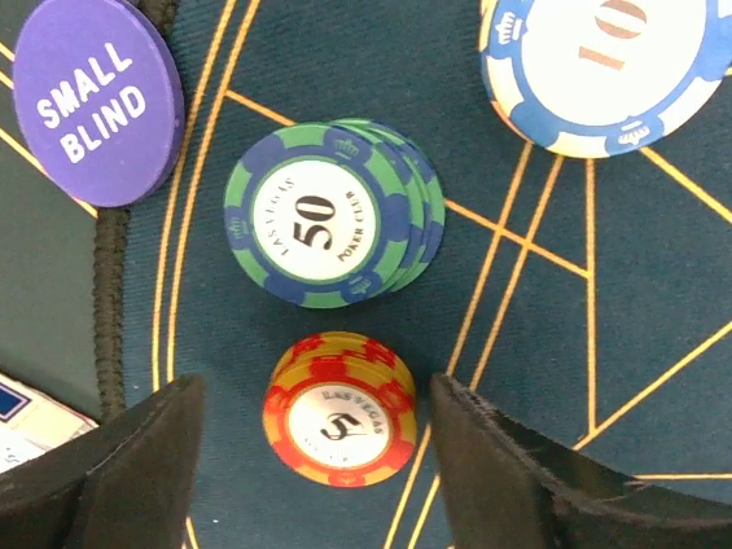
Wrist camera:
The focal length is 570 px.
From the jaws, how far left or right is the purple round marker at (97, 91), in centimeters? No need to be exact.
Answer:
5cm left
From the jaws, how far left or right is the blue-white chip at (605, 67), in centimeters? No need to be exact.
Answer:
5cm right
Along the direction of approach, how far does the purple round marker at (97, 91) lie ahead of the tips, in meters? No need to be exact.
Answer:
0.04m
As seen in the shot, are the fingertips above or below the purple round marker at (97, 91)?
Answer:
below
